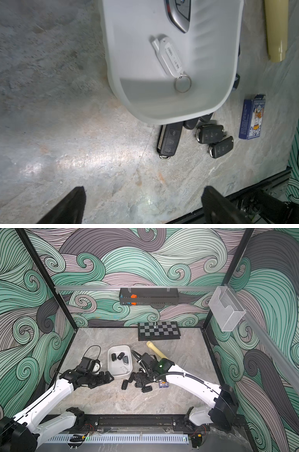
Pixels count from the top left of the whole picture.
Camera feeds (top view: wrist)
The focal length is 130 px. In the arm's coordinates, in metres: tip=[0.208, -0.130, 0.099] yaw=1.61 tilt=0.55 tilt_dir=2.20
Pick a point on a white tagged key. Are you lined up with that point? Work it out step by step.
White tagged key: pixel (170, 58)
Going straight down, the gripper lands at: (111, 146)
Offset right in the image ≈ 0.083 m
Offset up in the image ≈ 0.112 m
Image right, in the arm's axes = (cos(yaw), sin(yaw)) = (cos(1.61), sin(1.61)) = (-0.039, 0.999)
Image up, in the arm's axes = (-sin(yaw), cos(yaw)) = (-0.999, -0.039)
Move = offset right × image right + offset up × image up = 0.083 × (-0.039, 0.999) + 0.112 × (-0.999, -0.039) = (-0.115, 0.079) m
Target = tip + move = (0.208, -0.130) + (-0.115, 0.079) = (0.093, -0.051) m
Distance to move = √((-0.115)² + 0.079²) = 0.140 m
Lined up (within 0.02 m)? 0.140 ≥ 0.02, so no
